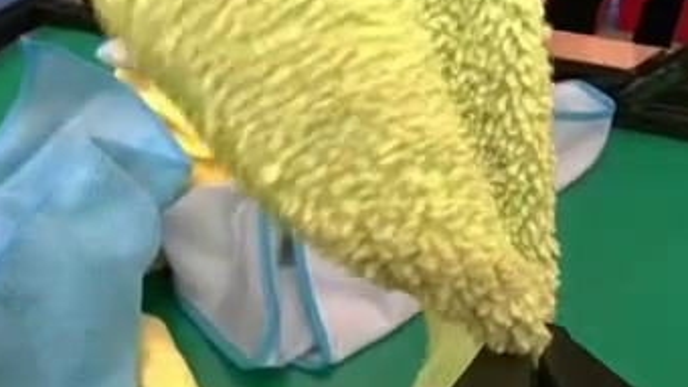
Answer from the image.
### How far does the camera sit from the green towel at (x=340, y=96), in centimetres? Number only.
10.0

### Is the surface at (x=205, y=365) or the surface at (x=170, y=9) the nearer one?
surface at (x=170, y=9)

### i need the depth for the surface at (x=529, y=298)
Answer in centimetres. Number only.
9.2

